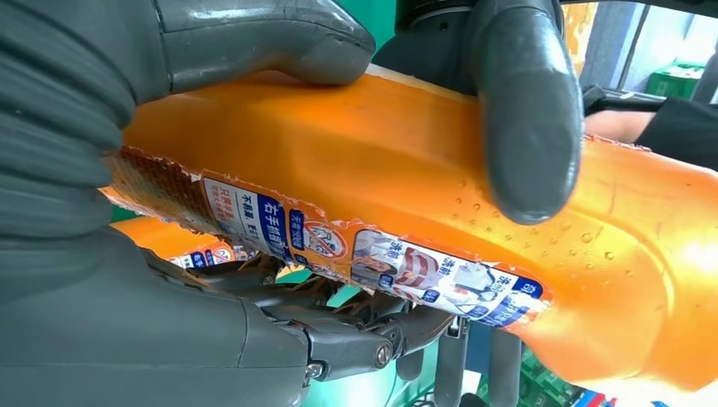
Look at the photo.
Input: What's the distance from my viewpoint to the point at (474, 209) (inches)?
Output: ~3.5 in
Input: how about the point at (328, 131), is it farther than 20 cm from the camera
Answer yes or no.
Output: no
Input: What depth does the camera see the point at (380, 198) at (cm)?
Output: ~9.2 cm
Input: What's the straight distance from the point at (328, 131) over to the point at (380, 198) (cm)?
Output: ~2.2 cm
